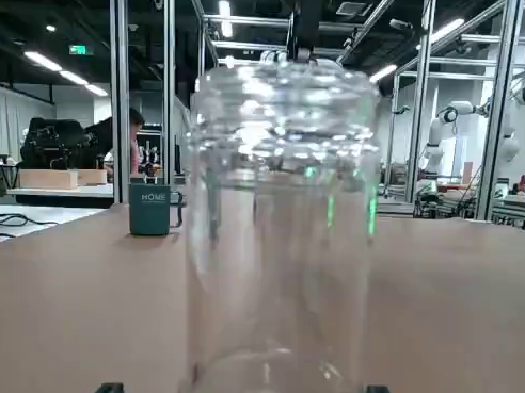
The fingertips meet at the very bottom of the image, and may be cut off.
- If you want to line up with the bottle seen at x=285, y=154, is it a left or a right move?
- right
